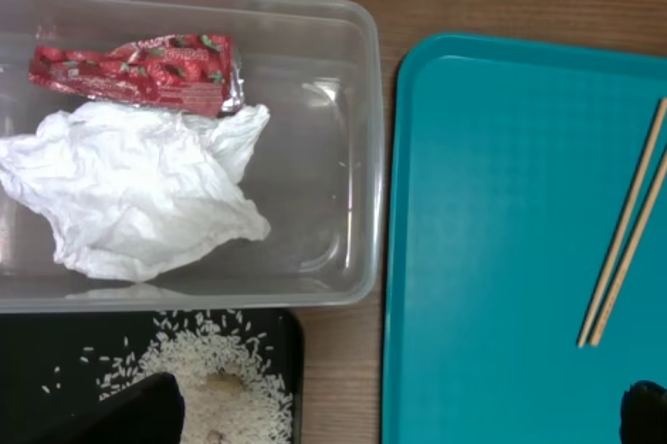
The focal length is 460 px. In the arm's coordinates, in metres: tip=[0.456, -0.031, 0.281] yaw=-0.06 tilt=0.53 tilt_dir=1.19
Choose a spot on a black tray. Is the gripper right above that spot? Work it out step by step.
Black tray: at (3, 410)
Going straight down, the gripper lands at: (337, 293)
Error right in the picture ≈ -0.240 m
Error up in the picture ≈ -0.086 m
Picture right, in the arm's axes = (cos(yaw), sin(yaw)) = (cos(-0.06), sin(-0.06)) = (0.998, -0.060)
Picture up, in the arm's axes = (-sin(yaw), cos(yaw)) = (0.060, 0.998)
Move = error right × picture right + error up × picture up = -0.240 × (0.998, -0.060) + (-0.086) × (0.060, 0.998) = (-0.245, -0.071) m
Target = tip + move = (0.456, -0.031) + (-0.245, -0.071) = (0.211, -0.102) m
Distance to move = √((-0.245)² + (-0.071)²) = 0.255 m
Lined up (within 0.02 m)? 0.255 ≥ 0.02, so no
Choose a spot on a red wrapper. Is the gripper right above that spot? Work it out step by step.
Red wrapper: at (171, 71)
Going straight down, the gripper lands at: (337, 293)
Error right in the picture ≈ -0.121 m
Error up in the picture ≈ 0.158 m
Picture right, in the arm's axes = (cos(yaw), sin(yaw)) = (cos(-0.06), sin(-0.06)) = (0.998, -0.060)
Picture up, in the arm's axes = (-sin(yaw), cos(yaw)) = (0.060, 0.998)
Move = error right × picture right + error up × picture up = -0.121 × (0.998, -0.060) + 0.158 × (0.060, 0.998) = (-0.111, 0.165) m
Target = tip + move = (0.456, -0.031) + (-0.111, 0.165) = (0.345, 0.134) m
Distance to move = √((-0.111)² + 0.165²) = 0.199 m
Lined up (within 0.02 m)? 0.199 ≥ 0.02, so no
